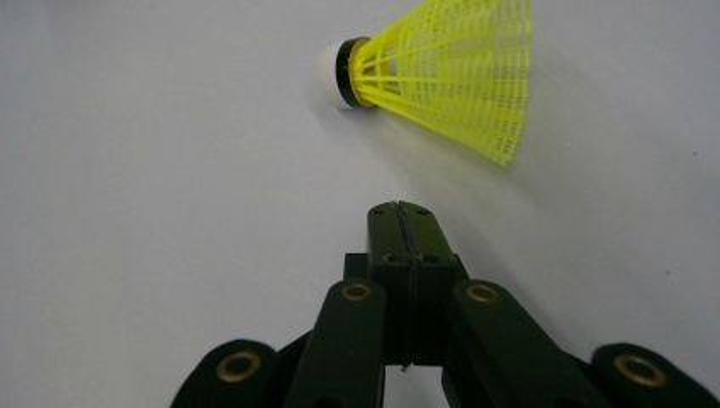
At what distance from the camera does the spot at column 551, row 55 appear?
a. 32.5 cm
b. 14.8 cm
b
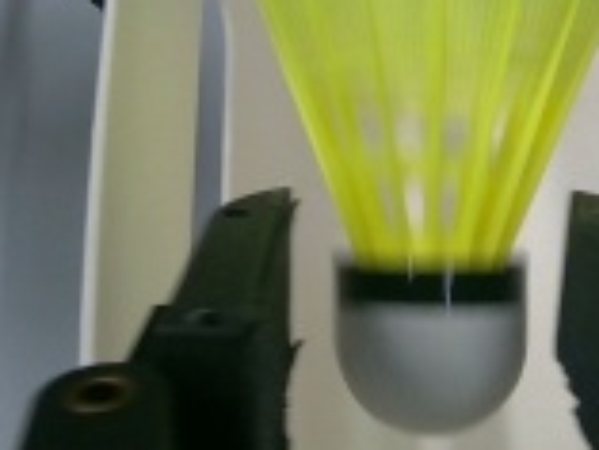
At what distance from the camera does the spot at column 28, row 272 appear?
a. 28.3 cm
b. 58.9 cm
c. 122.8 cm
a
